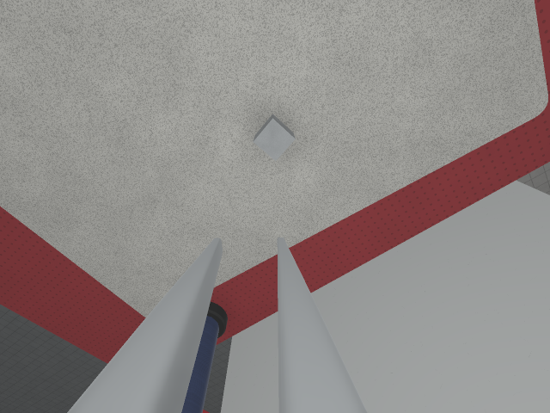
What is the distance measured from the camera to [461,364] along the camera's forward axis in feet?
1.496

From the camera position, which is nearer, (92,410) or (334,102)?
(92,410)

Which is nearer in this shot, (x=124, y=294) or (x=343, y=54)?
(x=343, y=54)

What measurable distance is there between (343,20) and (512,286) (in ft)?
1.840

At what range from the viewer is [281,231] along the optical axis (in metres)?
0.396

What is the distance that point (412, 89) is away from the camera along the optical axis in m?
0.305

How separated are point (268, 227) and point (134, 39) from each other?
28.1 centimetres

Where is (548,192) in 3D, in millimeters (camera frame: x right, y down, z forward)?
(1201, -62, 1128)

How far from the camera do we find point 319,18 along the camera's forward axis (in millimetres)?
273

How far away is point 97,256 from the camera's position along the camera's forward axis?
41.6 cm

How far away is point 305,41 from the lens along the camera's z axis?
282mm

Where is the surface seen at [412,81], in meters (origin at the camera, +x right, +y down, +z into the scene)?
(0.162, -0.146, 0.301)

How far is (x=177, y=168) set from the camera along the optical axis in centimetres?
34.8

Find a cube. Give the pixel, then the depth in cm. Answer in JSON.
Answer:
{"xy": [274, 138], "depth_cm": 29.6}

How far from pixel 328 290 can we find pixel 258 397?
338 millimetres

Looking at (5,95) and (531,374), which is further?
(531,374)

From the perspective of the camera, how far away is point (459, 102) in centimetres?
31.3

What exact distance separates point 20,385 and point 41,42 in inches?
100.57
